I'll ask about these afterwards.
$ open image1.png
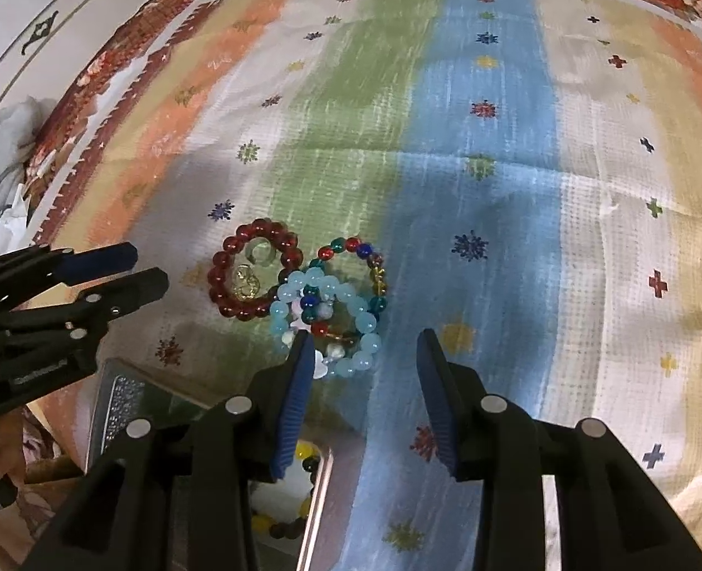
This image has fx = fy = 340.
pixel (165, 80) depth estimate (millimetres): 370
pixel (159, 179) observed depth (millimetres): 293
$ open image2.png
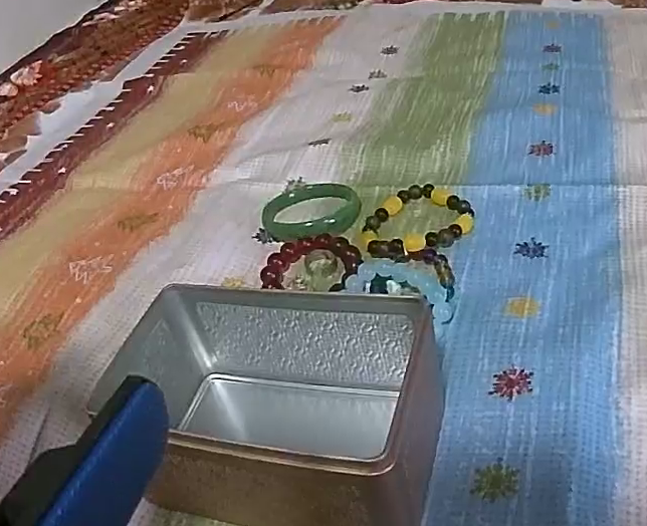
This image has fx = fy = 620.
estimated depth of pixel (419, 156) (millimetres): 497
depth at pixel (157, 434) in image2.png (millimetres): 111
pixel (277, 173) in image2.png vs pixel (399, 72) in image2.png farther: pixel (399, 72) in image2.png
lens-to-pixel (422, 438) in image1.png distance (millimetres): 173
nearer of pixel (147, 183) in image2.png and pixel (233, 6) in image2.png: pixel (147, 183) in image2.png
